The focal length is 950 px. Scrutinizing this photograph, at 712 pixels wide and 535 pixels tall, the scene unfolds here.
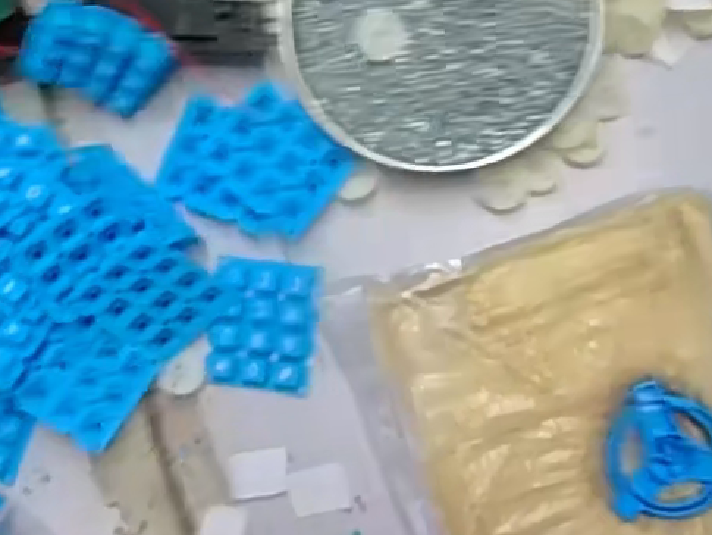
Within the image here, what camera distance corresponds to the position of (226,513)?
0.434 meters

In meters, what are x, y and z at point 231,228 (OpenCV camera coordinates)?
(-0.058, -0.018, 0.446)

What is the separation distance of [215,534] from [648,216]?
0.237 metres

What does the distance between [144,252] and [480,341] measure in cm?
14.7

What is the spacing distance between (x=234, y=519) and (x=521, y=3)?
264 mm

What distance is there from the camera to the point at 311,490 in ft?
1.424

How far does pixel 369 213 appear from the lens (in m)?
0.443

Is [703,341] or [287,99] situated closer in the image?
[703,341]

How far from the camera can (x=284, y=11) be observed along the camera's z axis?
0.428 m

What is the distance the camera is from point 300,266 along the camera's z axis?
43.7 cm

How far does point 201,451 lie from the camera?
443 millimetres

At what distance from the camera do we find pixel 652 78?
0.434m

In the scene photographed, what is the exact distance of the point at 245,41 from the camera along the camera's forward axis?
0.424 m

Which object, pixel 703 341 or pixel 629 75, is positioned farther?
pixel 629 75

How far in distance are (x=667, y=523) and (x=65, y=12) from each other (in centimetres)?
32.9

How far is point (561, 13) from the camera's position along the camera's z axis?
415mm

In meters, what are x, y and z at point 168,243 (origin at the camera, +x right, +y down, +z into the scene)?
(-0.080, -0.010, 0.408)

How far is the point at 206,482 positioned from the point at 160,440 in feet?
0.095

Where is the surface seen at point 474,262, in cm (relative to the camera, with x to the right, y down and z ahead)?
(5.1, -0.2, 40.8)

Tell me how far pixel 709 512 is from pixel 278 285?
0.209 m
